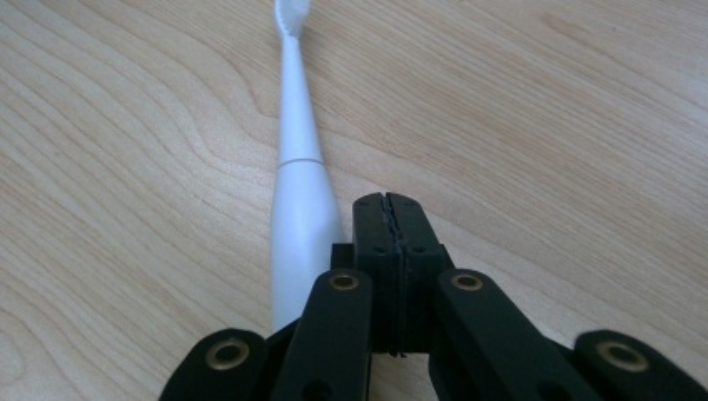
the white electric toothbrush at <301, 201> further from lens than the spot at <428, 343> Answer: yes
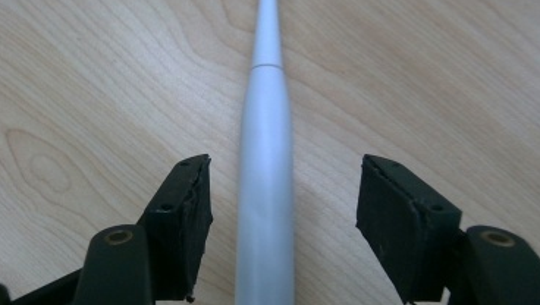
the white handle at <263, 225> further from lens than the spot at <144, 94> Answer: no
